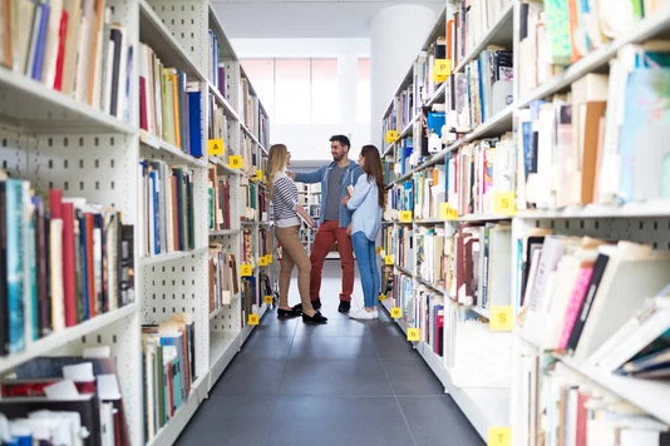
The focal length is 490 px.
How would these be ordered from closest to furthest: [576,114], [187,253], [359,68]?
[576,114] < [187,253] < [359,68]

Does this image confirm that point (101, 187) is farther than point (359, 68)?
No

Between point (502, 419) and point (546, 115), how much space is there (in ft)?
3.54

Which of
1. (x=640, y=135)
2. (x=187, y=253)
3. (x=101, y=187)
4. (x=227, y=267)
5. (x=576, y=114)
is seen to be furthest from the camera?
(x=227, y=267)

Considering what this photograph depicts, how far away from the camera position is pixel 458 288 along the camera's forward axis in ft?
7.00

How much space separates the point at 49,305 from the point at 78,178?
1.68ft

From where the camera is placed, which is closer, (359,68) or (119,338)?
(119,338)

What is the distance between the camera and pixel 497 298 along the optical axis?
1.79 meters

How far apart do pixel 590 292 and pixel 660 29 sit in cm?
53

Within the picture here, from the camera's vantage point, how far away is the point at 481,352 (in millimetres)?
2144

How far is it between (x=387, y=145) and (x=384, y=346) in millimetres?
2387

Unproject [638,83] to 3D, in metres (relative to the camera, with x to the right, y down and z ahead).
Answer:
(0.57, -0.26, 0.93)

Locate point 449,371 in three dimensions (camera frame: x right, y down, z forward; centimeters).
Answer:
(53, 69, 226)

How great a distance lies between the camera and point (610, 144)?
3.30 feet

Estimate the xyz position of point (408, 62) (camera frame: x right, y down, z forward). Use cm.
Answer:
(79, -174, 529)

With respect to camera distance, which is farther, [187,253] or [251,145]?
[251,145]

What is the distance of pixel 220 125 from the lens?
9.29 ft

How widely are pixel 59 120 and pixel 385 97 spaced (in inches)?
175

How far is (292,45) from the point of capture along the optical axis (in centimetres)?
946

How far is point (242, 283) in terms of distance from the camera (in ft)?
11.5

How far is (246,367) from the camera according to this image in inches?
111

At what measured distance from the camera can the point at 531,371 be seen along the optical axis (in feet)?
4.69

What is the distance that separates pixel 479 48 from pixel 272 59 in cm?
894
